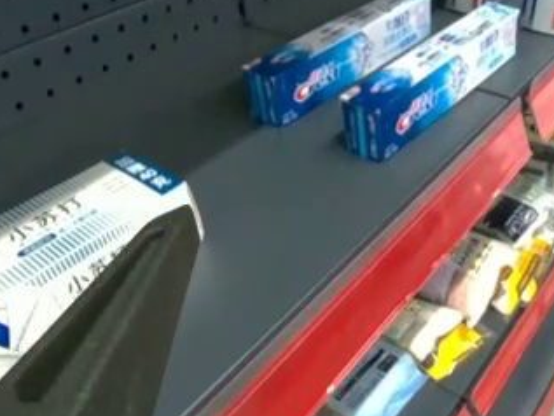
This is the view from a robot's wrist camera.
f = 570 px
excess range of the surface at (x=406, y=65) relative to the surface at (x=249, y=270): 8.8cm
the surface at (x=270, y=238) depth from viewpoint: 33.9cm
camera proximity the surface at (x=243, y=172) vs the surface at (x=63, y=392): The surface at (x=63, y=392)
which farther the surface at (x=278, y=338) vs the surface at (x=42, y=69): The surface at (x=42, y=69)
